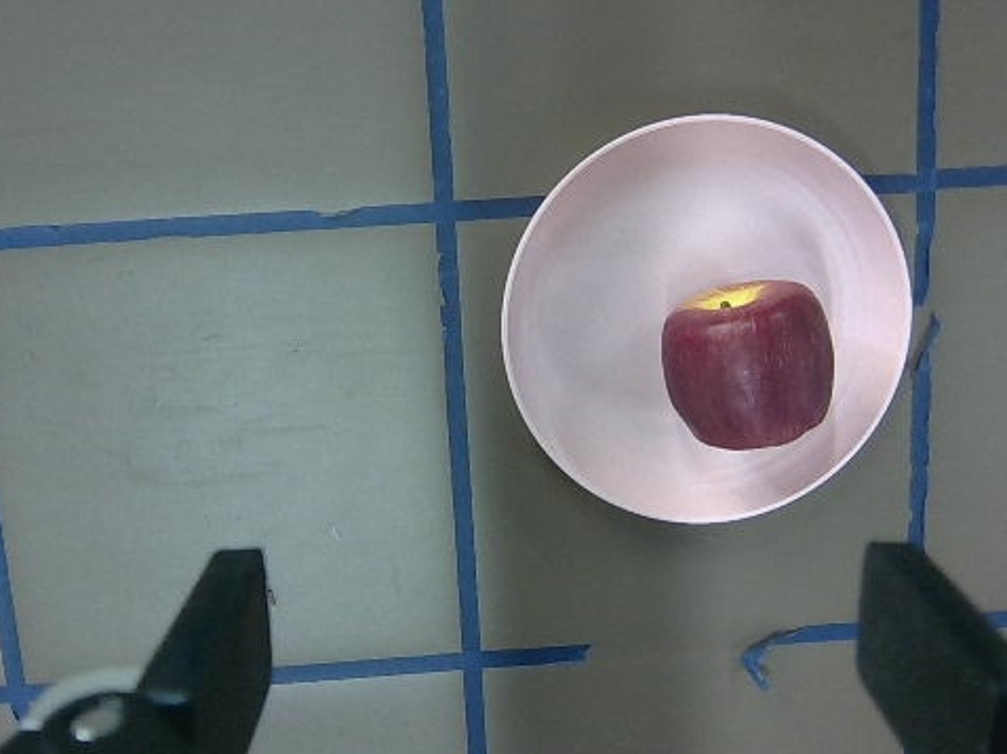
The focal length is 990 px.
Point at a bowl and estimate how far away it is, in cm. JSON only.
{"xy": [687, 207], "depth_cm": 48.1}
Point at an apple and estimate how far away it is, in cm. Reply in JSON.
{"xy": [748, 350], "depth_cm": 41.9}
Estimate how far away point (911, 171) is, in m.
0.485
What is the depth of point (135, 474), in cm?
49.7
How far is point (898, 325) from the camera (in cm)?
47.2
